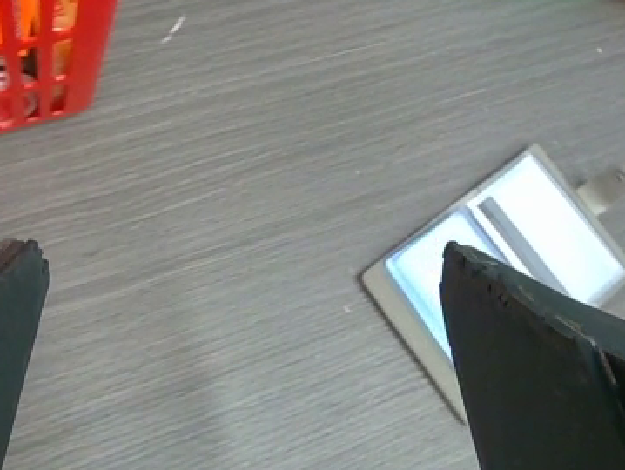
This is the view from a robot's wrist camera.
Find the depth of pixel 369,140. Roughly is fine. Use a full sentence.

In this image, the depth of pixel 369,140 is roughly 43 cm.

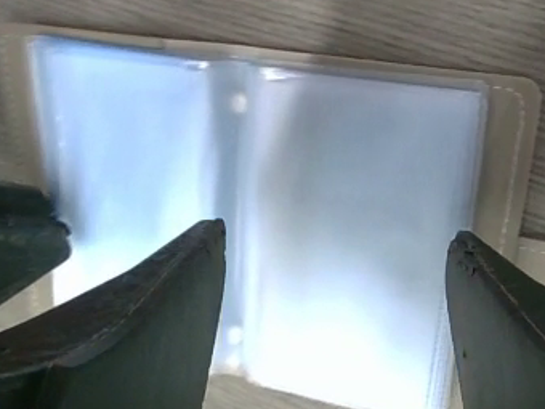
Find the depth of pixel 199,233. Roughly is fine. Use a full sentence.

In this image, the depth of pixel 199,233 is roughly 14 cm.

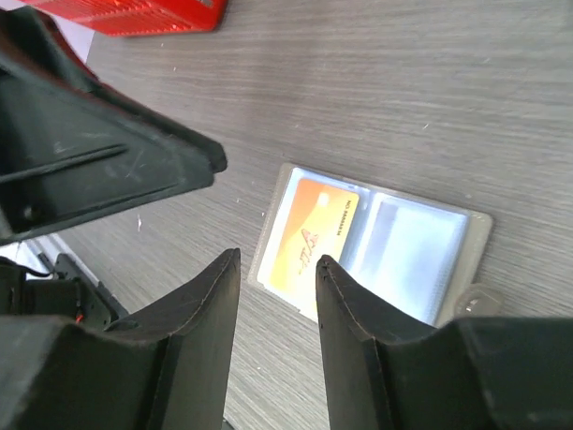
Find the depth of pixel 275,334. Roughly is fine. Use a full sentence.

In this image, the depth of pixel 275,334 is roughly 28 cm.

